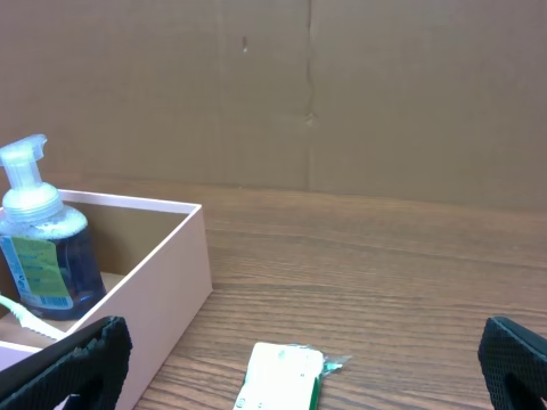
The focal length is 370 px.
Question: distance from fingertips to the green packet?
Answer: 208 mm

